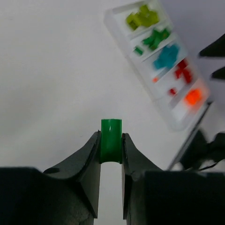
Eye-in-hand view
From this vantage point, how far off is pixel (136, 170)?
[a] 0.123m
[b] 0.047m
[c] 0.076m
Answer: c
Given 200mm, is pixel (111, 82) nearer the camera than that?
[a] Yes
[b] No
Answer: b
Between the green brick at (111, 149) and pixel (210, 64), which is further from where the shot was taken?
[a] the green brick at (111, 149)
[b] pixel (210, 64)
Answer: b
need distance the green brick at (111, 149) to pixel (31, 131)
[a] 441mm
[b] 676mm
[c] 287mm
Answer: c
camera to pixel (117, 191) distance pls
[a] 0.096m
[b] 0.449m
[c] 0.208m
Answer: b
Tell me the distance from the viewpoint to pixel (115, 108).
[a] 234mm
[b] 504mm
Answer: b
